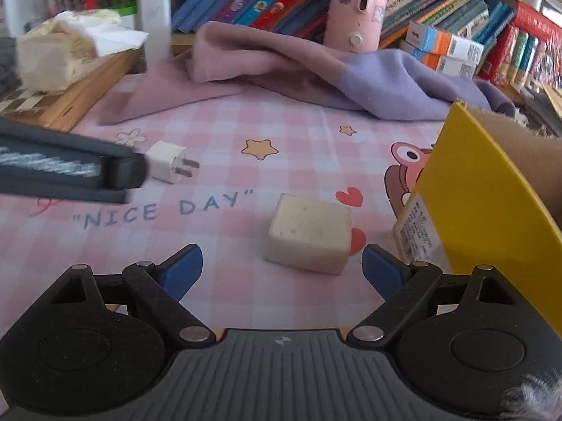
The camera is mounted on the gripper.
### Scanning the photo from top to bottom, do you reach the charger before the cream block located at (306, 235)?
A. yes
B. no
A

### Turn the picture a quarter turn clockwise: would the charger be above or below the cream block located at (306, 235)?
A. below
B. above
B

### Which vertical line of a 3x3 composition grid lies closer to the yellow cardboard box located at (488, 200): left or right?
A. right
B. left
A

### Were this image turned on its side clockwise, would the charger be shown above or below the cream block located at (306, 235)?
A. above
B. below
A

